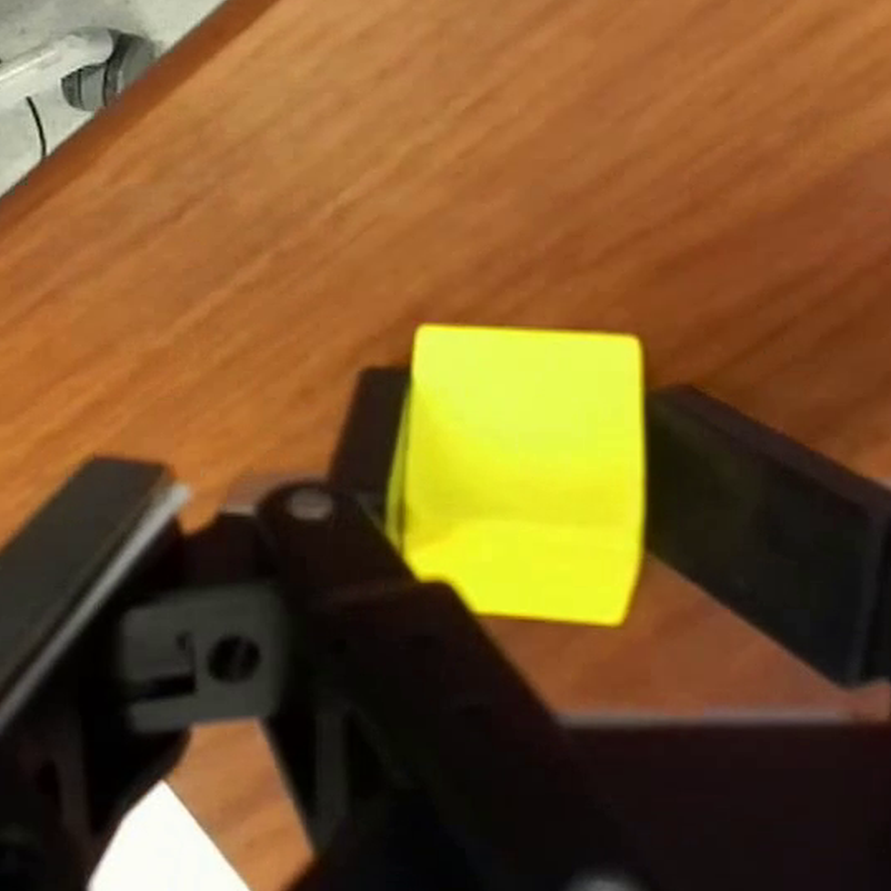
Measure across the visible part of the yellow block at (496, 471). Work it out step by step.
Real span: about 3.1 cm
Edge pixels: (390, 464), (647, 482)
Apparent span = sqrt((647 - 390)^2 + (482 - 464)^2) = 258 px
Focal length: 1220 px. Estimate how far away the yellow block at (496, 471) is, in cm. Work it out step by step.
Depth = focal length * real span / apparent span = 1220 * 3.1 / 258 = 14.7 cm
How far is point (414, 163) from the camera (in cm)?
16.2
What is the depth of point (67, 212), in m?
0.175
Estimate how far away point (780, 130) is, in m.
0.150
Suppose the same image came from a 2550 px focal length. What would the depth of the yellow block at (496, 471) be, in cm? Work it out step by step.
Depth = focal length * real span / apparent span = 2550 * 3.1 / 258 = 30.6 cm
